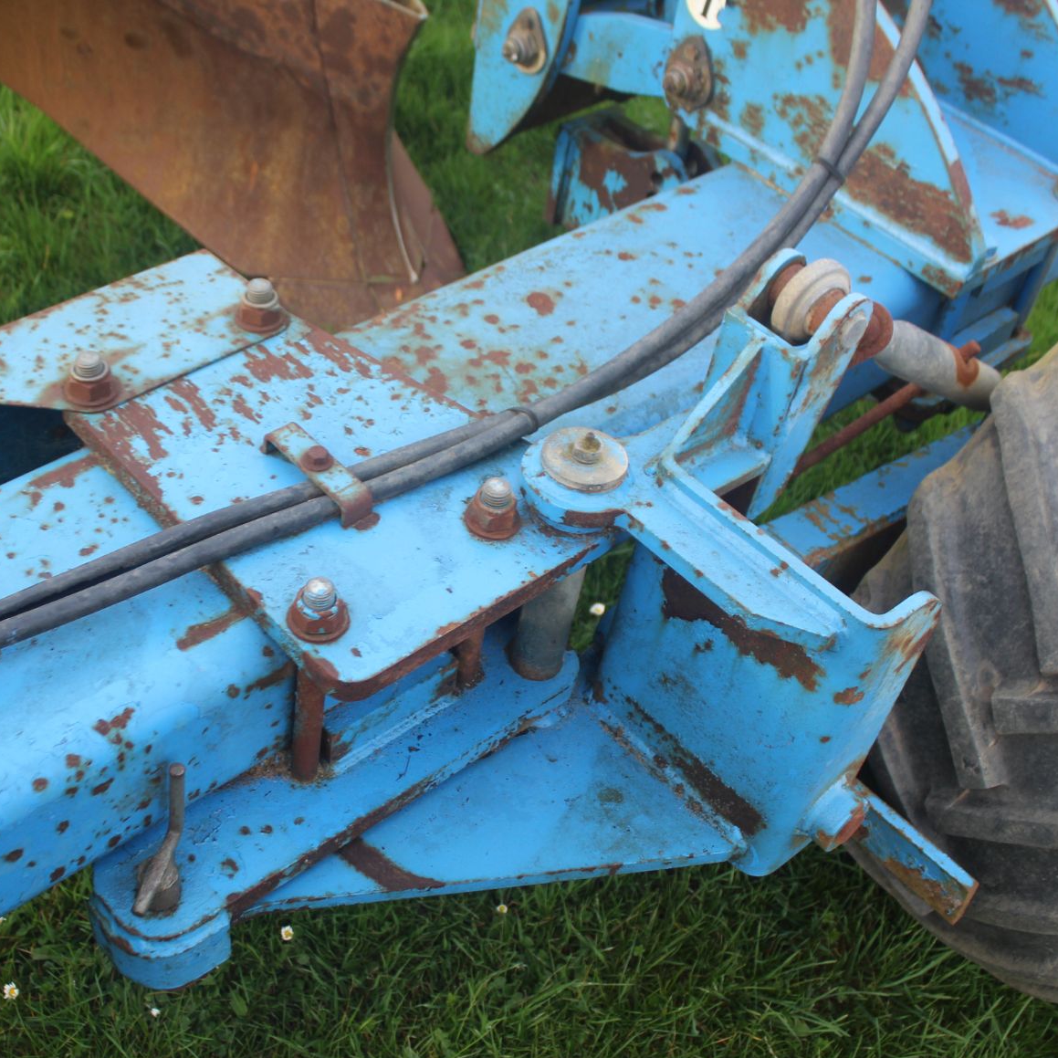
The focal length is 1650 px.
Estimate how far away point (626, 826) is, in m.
1.187
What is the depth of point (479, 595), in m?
1.032
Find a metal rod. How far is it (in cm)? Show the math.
Location: (164, 855)
Edges: (150, 915), (183, 764)
Apparent size = sqrt((183 - 150)**2 + (915 - 764)**2) = 155 px
Physical size ~ 9.6 cm
Depth = focal length * physical size / apparent size = 1650 * 9.6 / 155 = 102.2 cm
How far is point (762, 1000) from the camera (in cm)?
145.3
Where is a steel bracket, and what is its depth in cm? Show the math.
Location: (325, 474)
Edges: (277, 428), (372, 524)
Apparent size = sqrt((372 - 277)**2 + (524 - 428)**2) = 135 px
Physical size ~ 8.7 cm
Depth = focal length * physical size / apparent size = 1650 * 8.7 / 135 = 106.3 cm
